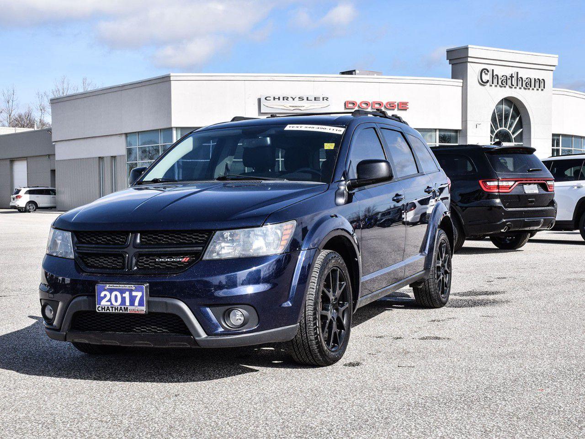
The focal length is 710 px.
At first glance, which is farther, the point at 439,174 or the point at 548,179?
the point at 548,179

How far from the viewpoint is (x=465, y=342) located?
5.62 m

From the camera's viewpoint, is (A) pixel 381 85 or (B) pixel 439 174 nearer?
(B) pixel 439 174

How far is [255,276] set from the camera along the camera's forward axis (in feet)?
13.8

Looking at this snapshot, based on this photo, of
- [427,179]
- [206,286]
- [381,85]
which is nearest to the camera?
[206,286]

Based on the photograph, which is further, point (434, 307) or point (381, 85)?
point (381, 85)

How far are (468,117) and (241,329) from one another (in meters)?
37.2

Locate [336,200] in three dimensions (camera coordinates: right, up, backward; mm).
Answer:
(310, 133, -5020)

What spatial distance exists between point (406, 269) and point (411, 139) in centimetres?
147

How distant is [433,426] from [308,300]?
1224 mm

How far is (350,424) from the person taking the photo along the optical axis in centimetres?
366

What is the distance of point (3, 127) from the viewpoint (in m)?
68.6

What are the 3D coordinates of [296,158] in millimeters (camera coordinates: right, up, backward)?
(30, 465, -5477)

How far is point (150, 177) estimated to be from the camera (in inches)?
236

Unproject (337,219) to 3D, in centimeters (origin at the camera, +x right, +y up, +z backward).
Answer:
(31, 0, -488)

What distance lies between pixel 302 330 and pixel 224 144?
2078 millimetres

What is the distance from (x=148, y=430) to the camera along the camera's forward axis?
11.8 feet

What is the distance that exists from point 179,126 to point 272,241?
110 feet

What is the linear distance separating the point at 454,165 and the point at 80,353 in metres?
8.17

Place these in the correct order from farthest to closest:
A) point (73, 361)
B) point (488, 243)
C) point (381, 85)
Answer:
1. point (381, 85)
2. point (488, 243)
3. point (73, 361)

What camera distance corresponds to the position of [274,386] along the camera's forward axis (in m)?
4.37

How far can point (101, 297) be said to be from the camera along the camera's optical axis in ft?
14.0

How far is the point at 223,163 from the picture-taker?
19.1ft
